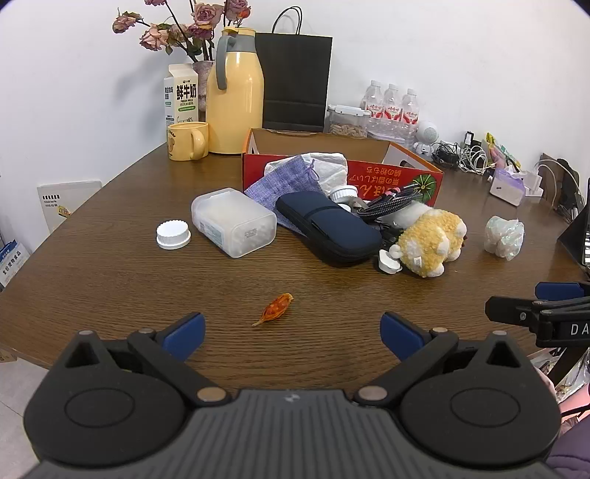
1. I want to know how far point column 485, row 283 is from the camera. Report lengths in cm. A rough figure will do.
28
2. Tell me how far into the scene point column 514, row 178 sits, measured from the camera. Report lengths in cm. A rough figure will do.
55
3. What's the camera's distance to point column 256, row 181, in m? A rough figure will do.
0.38
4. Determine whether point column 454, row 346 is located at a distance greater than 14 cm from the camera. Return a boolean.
False
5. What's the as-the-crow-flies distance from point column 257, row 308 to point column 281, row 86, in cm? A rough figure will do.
64
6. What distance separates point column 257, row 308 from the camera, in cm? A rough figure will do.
23
